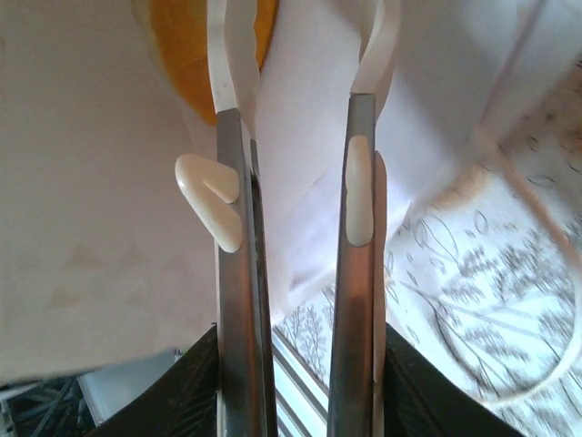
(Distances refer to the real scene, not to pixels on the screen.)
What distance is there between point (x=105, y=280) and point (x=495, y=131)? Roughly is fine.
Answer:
25cm.
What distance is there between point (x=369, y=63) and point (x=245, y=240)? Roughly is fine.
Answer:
6cm.
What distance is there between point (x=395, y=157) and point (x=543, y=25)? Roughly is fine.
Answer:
7cm.
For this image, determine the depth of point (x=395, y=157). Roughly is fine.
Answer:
18cm.
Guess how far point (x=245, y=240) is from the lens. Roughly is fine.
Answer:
9cm.
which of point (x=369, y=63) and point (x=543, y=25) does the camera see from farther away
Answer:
Point (x=543, y=25).
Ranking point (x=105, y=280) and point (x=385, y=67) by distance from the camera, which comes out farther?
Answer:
Point (x=105, y=280).
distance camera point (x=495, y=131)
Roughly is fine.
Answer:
14cm.
